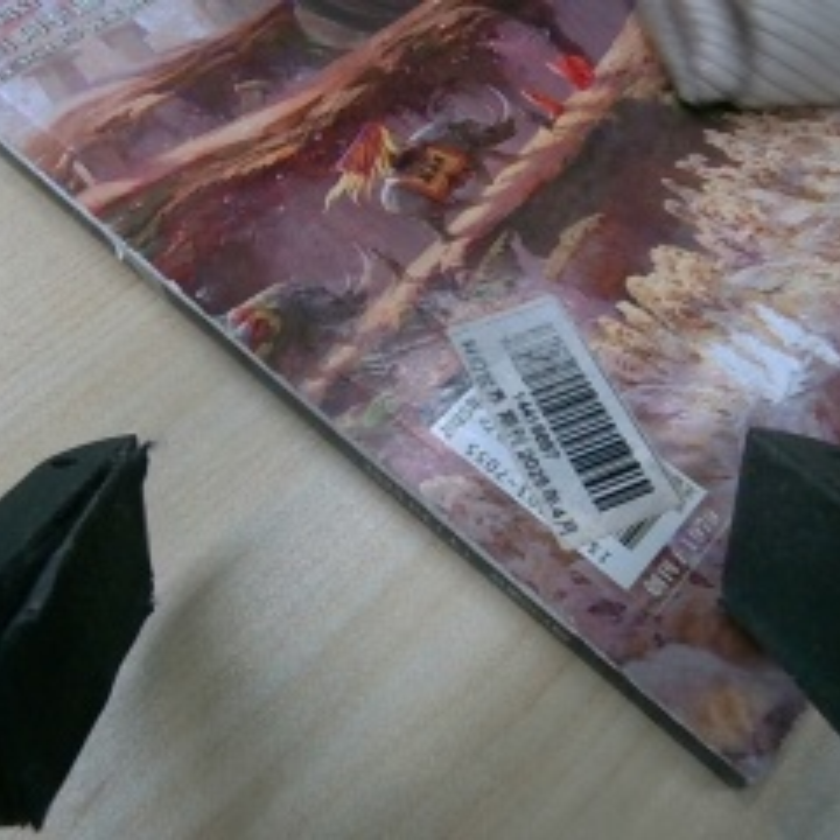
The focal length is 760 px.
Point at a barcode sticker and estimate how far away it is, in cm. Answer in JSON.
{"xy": [572, 435], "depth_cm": 11.1}
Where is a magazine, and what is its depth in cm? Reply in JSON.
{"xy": [554, 274], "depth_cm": 12.6}
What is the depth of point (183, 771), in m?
0.10
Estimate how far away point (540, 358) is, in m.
0.12
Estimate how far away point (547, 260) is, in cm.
12.8
